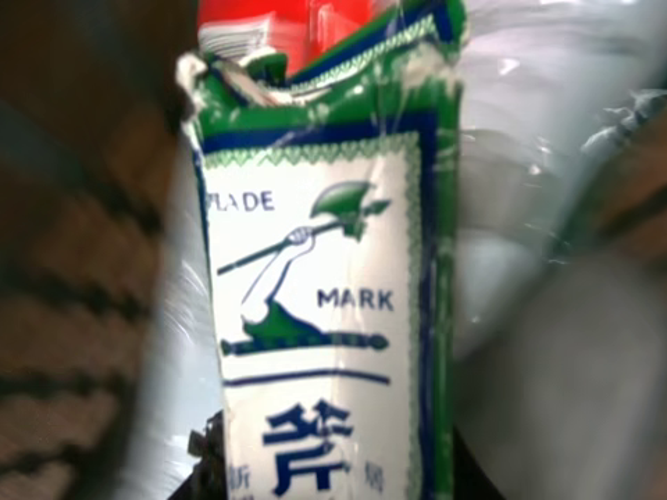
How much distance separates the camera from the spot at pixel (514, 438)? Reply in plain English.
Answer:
I'd estimate 21.3 centimetres.
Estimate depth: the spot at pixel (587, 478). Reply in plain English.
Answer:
Approximately 20.6 centimetres.
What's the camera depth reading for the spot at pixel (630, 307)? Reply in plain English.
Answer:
I'd estimate 21.9 centimetres.
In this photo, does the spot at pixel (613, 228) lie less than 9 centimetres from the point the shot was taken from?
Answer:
nope
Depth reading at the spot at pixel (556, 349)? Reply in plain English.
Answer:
Roughly 21.9 centimetres.
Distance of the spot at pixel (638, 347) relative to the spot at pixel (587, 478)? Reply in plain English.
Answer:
About 6.7 centimetres.
